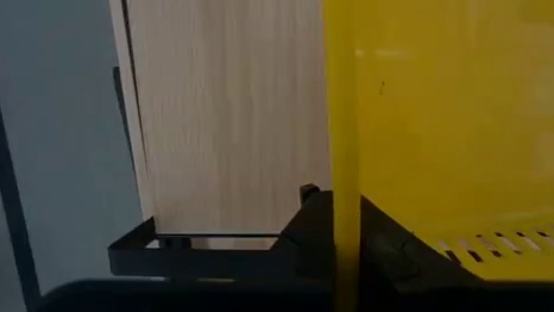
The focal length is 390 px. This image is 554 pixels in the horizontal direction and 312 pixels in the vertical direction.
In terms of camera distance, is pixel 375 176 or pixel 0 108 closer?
pixel 375 176

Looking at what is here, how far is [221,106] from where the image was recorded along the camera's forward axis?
0.307m

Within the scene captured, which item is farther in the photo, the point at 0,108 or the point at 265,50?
the point at 0,108

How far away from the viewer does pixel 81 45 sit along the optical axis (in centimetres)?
107.3

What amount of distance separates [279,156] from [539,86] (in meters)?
0.183

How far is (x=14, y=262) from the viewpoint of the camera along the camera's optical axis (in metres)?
1.211

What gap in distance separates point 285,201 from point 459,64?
6.96 inches

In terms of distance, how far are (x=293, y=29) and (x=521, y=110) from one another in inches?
6.63

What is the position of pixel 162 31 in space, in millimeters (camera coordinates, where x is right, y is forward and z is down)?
(-89, 303, -97)

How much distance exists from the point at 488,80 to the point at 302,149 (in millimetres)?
152

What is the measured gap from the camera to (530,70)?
0.175 m

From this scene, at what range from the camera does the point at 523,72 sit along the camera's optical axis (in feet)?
0.574

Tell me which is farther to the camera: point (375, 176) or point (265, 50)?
point (265, 50)

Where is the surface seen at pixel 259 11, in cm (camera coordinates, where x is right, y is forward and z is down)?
(-1.3, 28.7, -10.9)

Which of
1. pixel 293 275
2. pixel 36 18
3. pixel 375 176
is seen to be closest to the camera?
pixel 293 275

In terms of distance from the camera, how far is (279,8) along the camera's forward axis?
0.284 metres

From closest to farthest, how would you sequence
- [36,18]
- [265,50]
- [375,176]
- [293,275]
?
[293,275], [375,176], [265,50], [36,18]

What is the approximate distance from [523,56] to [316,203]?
0.481 ft

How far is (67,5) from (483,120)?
3.807ft

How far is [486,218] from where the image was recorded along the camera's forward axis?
7.33 inches

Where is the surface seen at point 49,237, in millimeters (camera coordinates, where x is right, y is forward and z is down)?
(-681, 1213, 244)

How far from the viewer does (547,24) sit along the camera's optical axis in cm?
17.1

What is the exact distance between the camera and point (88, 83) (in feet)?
3.606
